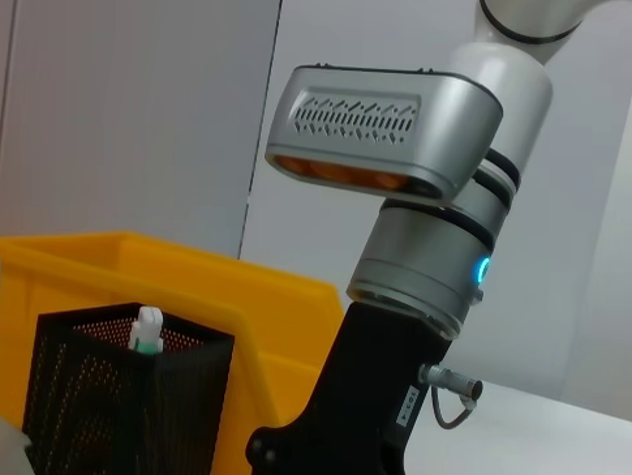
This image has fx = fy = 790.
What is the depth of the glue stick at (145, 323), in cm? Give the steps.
Actual size ≈ 2.2 cm
Endpoints: (145, 307), (145, 354)
Size in pixels = 354 - 307 = 47 px
Distance from the camera = focal length * actual size / size in pixels = 790 * 2.2 / 47 = 37.0 cm
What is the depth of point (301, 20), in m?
0.909
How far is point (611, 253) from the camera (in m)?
2.743
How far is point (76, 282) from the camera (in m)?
0.474
